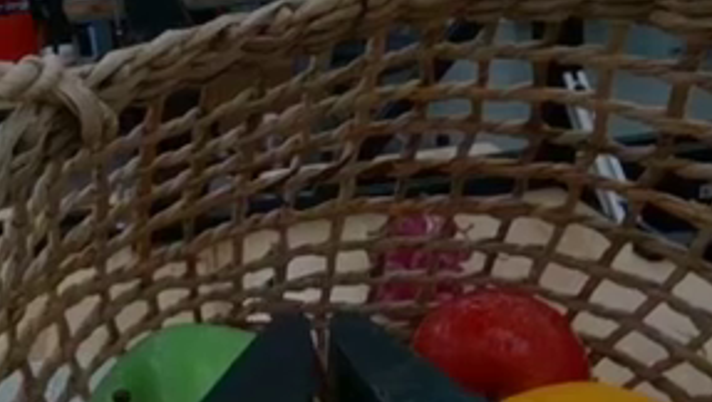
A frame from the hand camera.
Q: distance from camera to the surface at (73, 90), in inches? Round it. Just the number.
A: 7
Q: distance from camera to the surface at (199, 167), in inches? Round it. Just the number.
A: 10
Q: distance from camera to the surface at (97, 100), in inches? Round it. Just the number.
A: 8
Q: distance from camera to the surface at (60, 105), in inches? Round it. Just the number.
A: 7
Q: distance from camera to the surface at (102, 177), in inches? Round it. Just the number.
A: 9
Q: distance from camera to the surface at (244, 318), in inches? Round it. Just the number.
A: 11
